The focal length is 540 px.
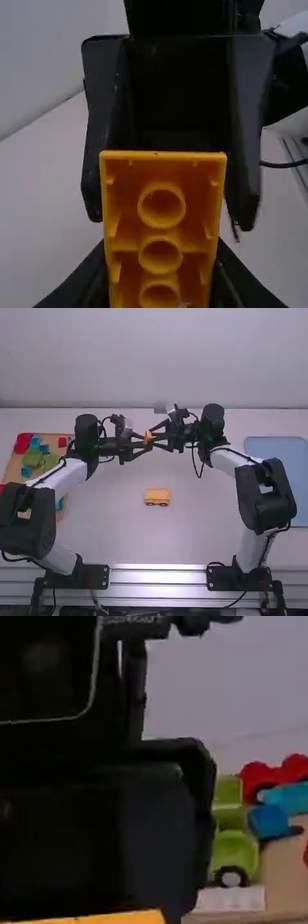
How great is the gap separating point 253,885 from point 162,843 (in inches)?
16.17

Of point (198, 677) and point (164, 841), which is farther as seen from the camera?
point (198, 677)

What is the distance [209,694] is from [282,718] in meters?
0.112

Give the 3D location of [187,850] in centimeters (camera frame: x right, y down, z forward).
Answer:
(0.8, 1.9, 13.2)

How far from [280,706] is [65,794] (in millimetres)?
719

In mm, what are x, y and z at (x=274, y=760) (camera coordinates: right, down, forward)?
(156, -12, 758)

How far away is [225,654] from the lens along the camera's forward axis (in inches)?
30.88

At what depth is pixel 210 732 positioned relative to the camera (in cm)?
83.0

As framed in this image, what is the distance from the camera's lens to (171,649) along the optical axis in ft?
2.549

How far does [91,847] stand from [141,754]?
3.6 cm

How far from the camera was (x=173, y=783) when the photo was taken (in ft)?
0.469

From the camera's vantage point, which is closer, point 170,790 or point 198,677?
point 170,790

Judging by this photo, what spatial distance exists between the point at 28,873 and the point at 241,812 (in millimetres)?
472

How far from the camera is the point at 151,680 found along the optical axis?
79.2cm

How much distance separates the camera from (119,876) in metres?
0.127

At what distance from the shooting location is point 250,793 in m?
0.649

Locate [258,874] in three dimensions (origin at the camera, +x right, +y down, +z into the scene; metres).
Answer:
(0.098, 0.101, 0.538)

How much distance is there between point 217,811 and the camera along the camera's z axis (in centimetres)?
58.3

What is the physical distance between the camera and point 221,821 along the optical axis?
1.919 ft

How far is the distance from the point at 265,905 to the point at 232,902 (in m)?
0.028
